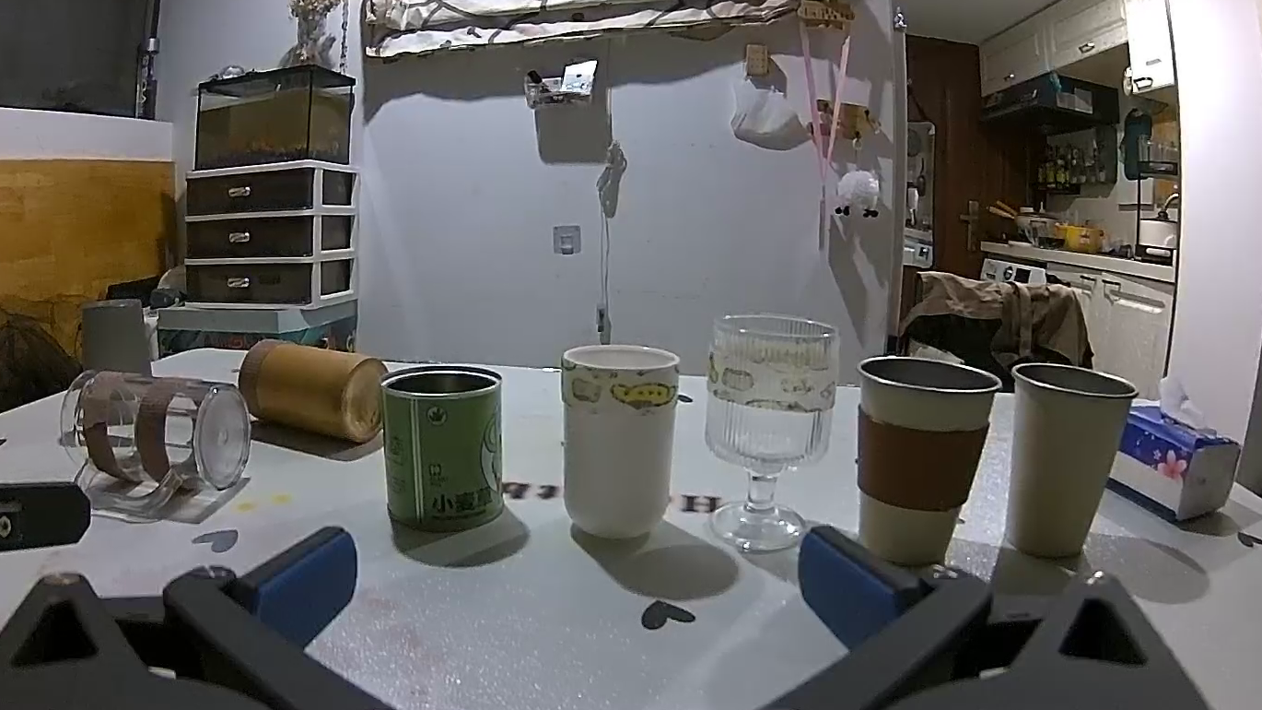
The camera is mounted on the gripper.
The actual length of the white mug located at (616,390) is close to 0.109 m.
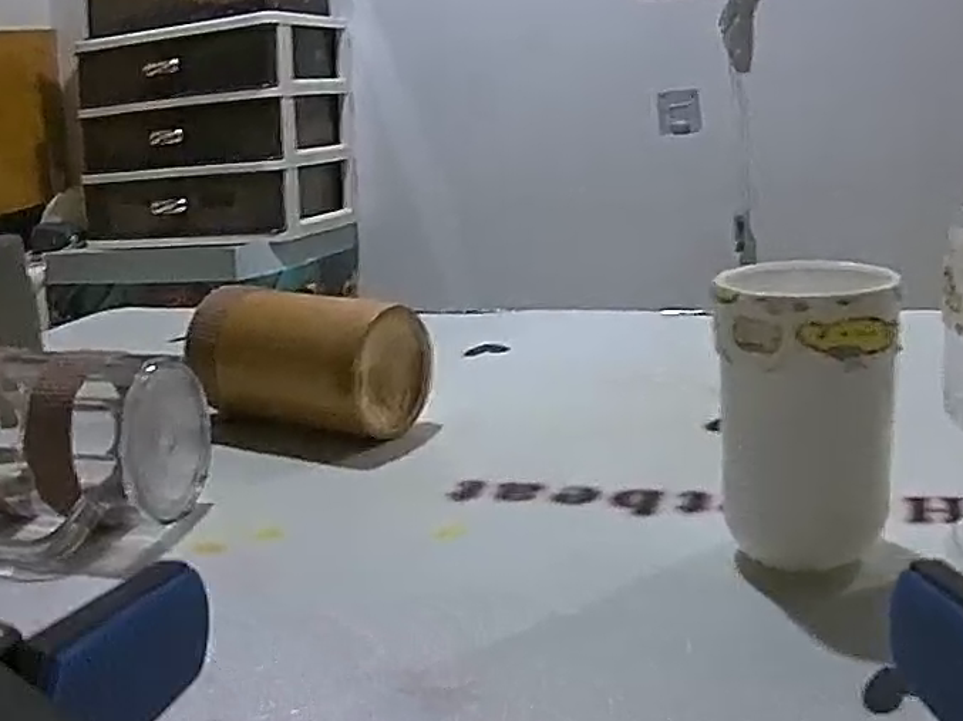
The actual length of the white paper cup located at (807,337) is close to 0.108 m.
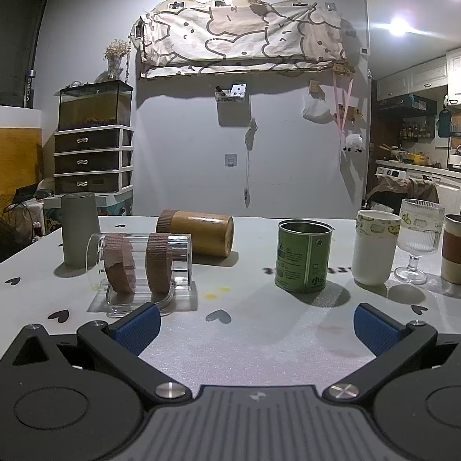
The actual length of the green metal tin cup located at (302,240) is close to 0.102 m.
